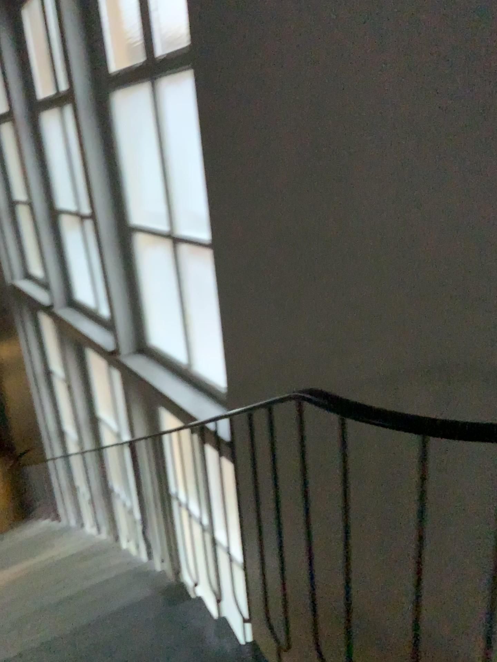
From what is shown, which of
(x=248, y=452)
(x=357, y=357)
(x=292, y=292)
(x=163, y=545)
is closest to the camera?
(x=357, y=357)

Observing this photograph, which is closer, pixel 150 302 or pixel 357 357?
pixel 357 357

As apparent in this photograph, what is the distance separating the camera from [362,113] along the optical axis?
1.47m

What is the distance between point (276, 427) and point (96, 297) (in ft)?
7.51

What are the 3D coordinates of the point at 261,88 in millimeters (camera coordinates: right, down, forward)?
(46, -764, 1798)

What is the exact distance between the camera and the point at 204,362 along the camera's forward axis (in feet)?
10.5

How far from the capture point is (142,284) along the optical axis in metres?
3.81

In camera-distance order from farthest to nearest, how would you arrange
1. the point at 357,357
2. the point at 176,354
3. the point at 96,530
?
1. the point at 96,530
2. the point at 176,354
3. the point at 357,357

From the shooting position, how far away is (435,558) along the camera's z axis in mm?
1662

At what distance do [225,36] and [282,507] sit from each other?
5.77ft

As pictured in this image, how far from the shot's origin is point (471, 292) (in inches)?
52.2

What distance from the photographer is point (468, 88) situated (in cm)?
120

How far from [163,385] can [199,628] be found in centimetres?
159

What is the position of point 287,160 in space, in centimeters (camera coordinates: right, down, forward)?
(13, -52, 178)

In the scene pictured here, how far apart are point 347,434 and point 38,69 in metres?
3.67

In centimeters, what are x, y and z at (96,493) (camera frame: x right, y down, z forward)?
(-132, 149, 486)

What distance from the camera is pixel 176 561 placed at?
2.83 metres

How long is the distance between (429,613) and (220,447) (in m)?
1.17

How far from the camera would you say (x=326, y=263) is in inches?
68.5

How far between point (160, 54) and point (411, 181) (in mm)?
2061

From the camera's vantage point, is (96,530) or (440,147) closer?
(440,147)

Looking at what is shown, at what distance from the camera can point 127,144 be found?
11.4 ft

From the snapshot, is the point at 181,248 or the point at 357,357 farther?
the point at 181,248
